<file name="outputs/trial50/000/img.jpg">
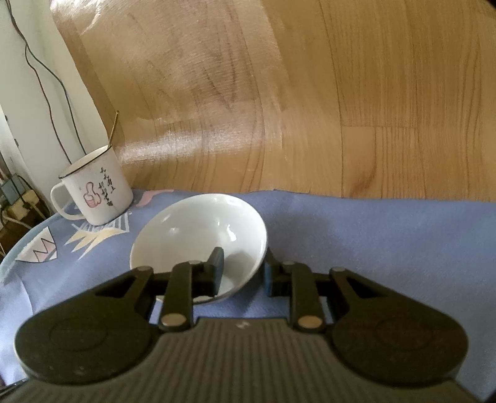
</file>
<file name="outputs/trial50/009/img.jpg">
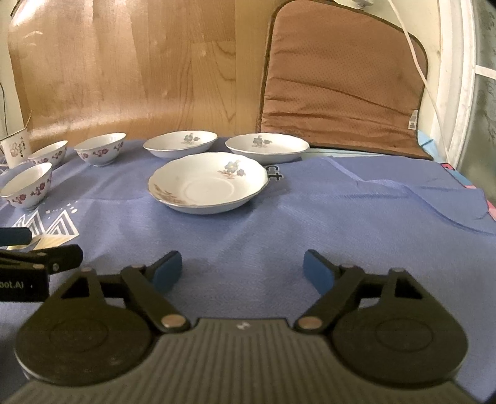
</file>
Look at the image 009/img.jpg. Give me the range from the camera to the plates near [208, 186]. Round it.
24 centimeters
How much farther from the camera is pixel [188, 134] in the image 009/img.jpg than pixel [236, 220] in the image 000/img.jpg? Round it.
23 centimeters
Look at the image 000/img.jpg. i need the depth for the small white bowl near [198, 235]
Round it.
15 centimeters
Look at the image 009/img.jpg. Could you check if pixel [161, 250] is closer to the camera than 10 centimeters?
No
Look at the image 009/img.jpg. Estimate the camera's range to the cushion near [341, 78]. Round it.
36 centimeters
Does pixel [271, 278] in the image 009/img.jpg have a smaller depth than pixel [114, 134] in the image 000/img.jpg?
Yes
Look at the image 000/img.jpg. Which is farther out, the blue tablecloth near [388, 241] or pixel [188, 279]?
The blue tablecloth near [388, 241]
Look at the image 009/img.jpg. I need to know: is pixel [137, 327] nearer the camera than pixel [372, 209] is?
Yes
